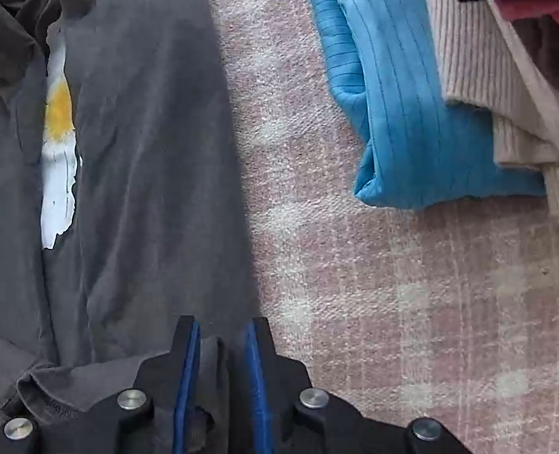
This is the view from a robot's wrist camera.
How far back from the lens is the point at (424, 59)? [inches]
roughly 4.4 in
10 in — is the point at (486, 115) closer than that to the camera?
yep
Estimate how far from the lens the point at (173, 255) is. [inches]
roughly 6.8 in
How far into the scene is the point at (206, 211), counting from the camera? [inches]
roughly 6.7 in
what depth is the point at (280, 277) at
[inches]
roughly 6.6 in
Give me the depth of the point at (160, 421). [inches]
roughly 2.8 in
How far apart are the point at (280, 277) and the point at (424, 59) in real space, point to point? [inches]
roughly 4.3 in
